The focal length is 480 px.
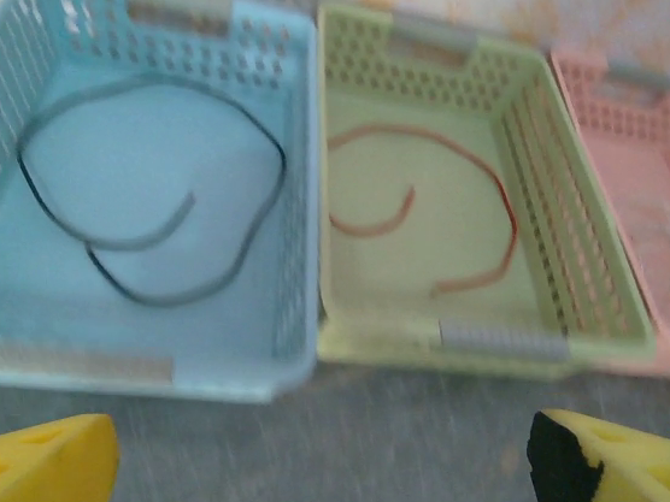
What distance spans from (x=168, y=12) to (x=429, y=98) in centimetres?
24.6

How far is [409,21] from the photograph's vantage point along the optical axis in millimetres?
410

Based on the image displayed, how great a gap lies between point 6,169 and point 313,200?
213 millimetres

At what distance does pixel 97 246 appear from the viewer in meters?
0.31

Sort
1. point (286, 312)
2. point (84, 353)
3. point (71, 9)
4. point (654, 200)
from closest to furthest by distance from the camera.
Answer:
1. point (84, 353)
2. point (286, 312)
3. point (71, 9)
4. point (654, 200)

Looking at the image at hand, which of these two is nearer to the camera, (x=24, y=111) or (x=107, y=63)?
(x=24, y=111)

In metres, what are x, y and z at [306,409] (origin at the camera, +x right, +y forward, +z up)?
(-0.018, 0.294, -0.100)

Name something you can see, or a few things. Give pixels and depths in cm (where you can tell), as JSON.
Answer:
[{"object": "red cable", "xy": [513, 222]}, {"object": "green basket", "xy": [440, 350]}, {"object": "black cable", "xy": [250, 229]}, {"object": "blue basket", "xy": [128, 370], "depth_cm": 19.8}]

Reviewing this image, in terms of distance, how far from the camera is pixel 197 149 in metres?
0.38

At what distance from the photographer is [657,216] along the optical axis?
0.49 m

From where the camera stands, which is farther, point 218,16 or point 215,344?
point 218,16

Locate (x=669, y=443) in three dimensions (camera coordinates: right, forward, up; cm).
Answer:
(5.3, 7.6, -3.0)

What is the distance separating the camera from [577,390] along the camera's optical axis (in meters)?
0.36

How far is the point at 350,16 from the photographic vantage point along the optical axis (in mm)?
398

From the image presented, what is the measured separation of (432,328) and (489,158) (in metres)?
0.27

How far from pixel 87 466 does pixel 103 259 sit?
0.25m

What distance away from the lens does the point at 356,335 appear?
0.866ft

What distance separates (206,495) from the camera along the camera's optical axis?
25.4 centimetres
